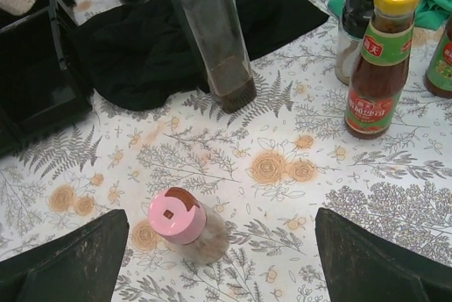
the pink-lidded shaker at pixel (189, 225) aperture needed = 2 inches
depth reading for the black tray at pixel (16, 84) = 21 inches
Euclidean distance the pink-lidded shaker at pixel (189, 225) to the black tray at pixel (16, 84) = 17 inches
